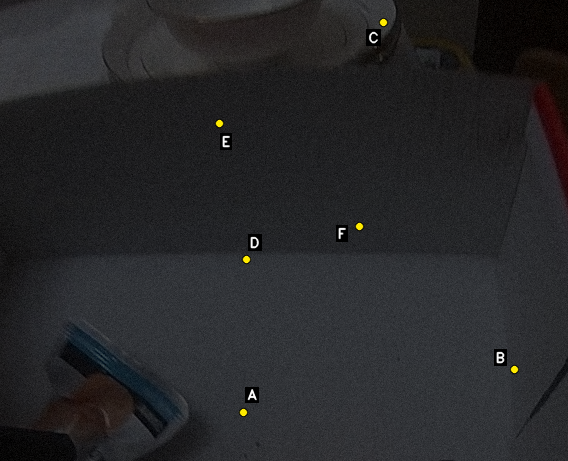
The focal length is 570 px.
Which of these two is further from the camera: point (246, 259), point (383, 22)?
Point (383, 22)
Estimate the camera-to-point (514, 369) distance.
About 9.2 in
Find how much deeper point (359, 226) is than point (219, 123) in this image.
About 1.5 in
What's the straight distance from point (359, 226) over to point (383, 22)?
About 6.5 in
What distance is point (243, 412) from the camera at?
About 9.5 in
